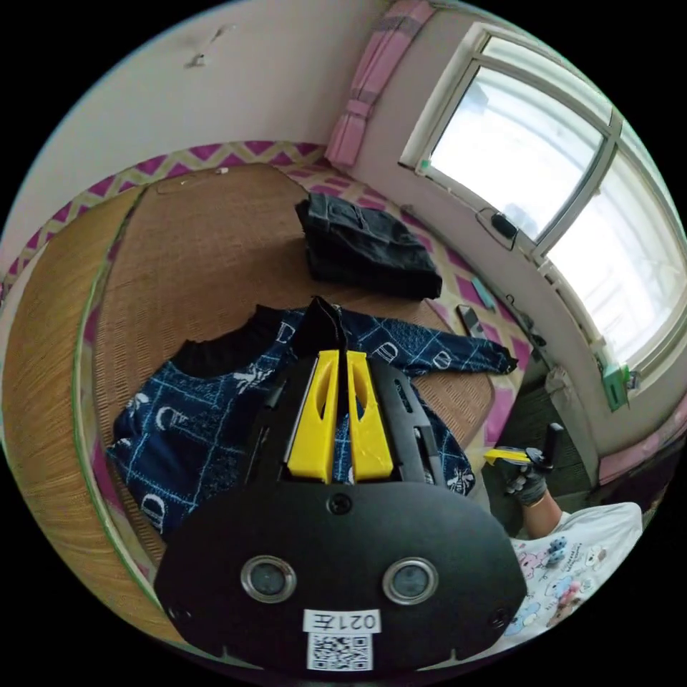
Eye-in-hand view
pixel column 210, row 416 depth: 27.6 centimeters.
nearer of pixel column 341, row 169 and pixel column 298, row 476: Pixel column 298, row 476.
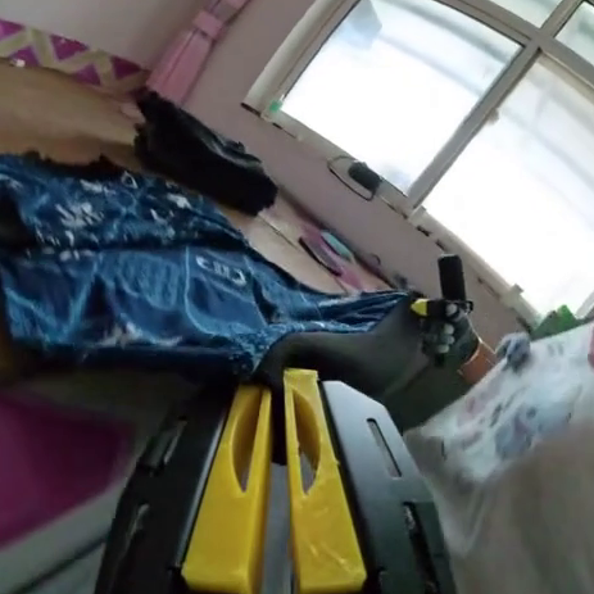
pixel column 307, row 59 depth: 178.6 centimeters.
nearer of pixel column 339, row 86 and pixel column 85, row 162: Pixel column 85, row 162.
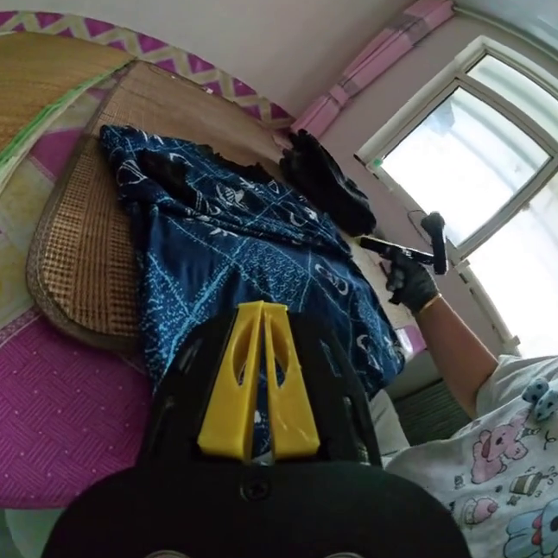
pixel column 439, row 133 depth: 140.5 centimeters.
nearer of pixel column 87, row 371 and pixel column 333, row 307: Pixel column 87, row 371.
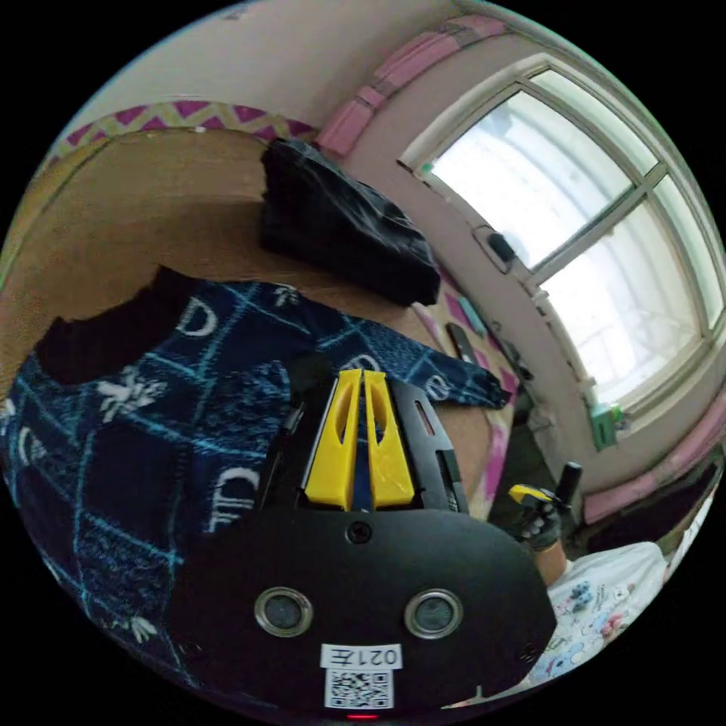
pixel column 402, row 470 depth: 6.9 centimeters.
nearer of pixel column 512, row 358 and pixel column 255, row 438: Pixel column 255, row 438.
